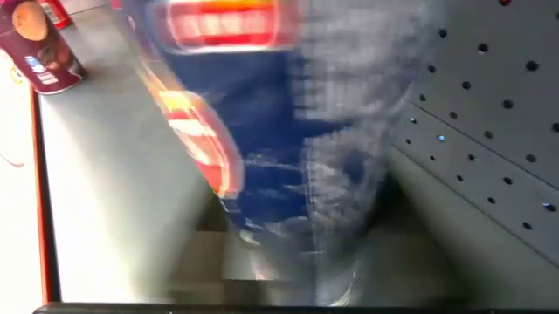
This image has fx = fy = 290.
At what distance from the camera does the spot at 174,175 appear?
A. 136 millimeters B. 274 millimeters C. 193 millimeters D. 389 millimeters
B. 274 millimeters
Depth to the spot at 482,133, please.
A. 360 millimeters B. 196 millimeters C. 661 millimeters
B. 196 millimeters
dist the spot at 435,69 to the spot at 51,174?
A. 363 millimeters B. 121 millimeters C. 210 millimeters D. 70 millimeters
A. 363 millimeters
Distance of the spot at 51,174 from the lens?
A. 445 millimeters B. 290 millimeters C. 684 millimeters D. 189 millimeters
B. 290 millimeters
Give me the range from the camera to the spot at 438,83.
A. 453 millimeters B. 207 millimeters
B. 207 millimeters
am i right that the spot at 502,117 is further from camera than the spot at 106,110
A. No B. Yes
A. No
